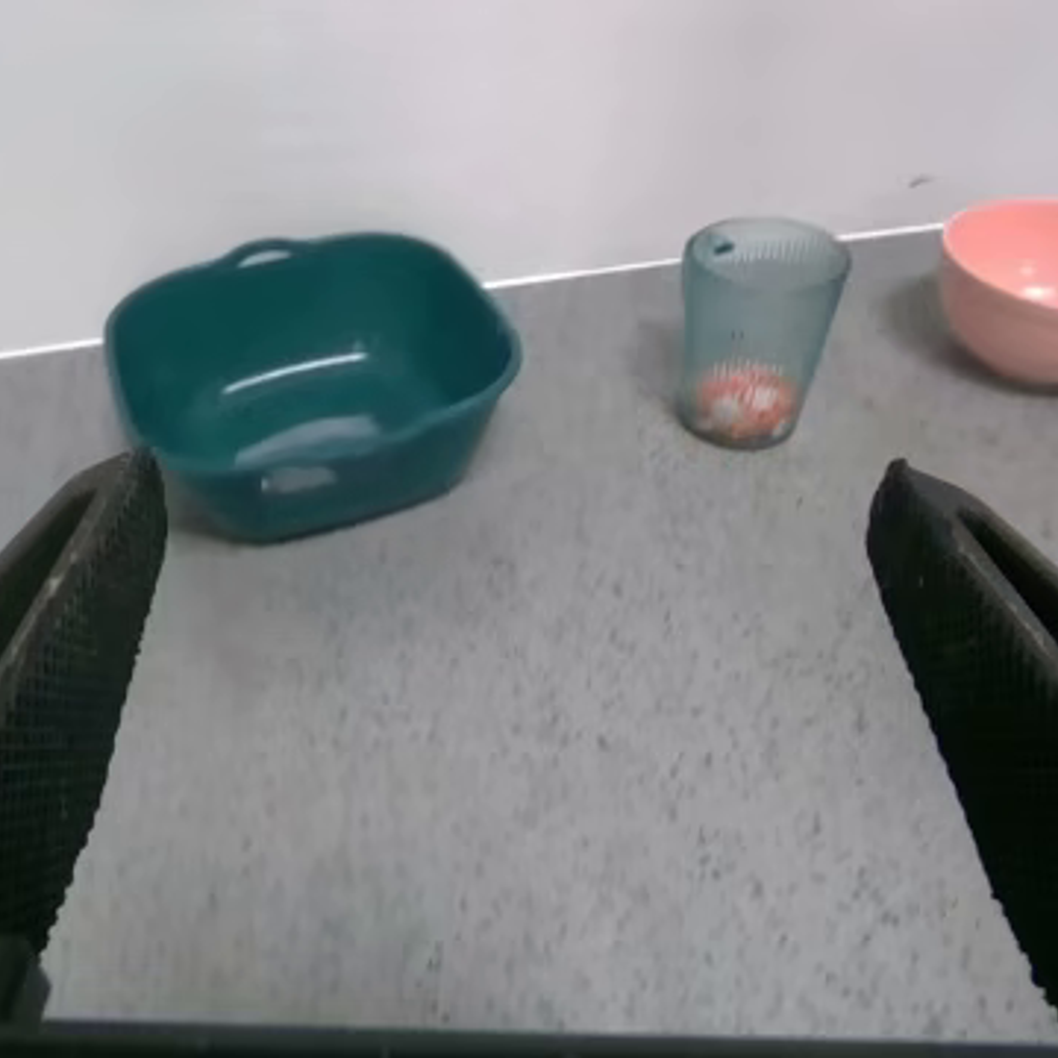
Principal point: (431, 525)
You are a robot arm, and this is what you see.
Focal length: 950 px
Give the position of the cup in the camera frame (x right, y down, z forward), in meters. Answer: (0.167, -0.119, 0.477)
